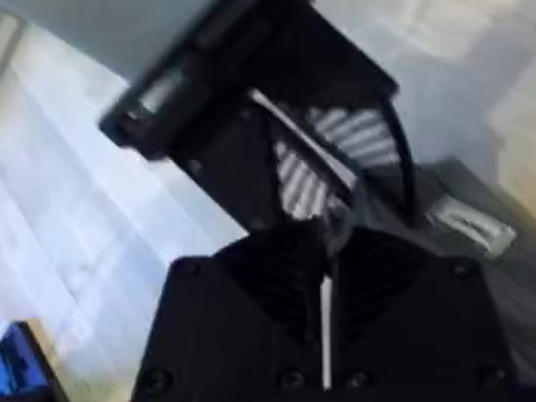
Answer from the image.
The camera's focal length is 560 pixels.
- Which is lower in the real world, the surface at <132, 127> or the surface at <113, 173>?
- the surface at <113, 173>
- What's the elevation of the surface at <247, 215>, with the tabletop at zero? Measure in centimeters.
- 13.4 cm
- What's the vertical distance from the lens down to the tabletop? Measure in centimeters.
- 31.1 cm
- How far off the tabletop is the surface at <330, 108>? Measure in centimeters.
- 12.7 cm
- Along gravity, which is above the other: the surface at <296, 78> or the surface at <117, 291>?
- the surface at <296, 78>
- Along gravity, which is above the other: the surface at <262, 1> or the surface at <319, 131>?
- the surface at <262, 1>
